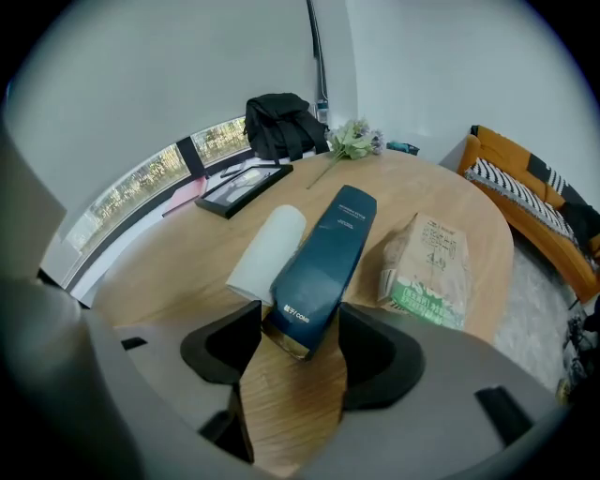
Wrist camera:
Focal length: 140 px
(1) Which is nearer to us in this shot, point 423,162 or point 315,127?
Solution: point 423,162
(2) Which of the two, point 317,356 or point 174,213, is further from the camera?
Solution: point 174,213
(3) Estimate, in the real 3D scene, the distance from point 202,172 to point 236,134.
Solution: around 30.0 centimeters
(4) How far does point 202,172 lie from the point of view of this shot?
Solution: around 58.5 centimeters
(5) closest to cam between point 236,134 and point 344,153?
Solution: point 344,153
